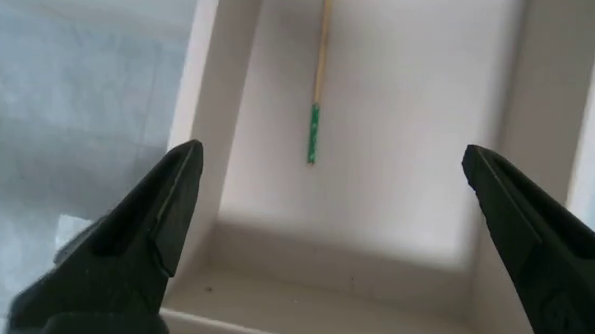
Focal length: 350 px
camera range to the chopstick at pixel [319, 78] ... 44 cm.
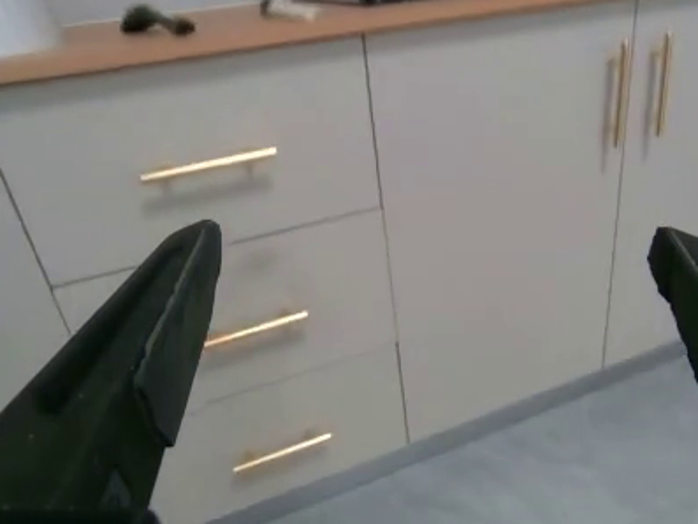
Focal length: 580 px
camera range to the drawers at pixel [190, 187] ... 70 cm.
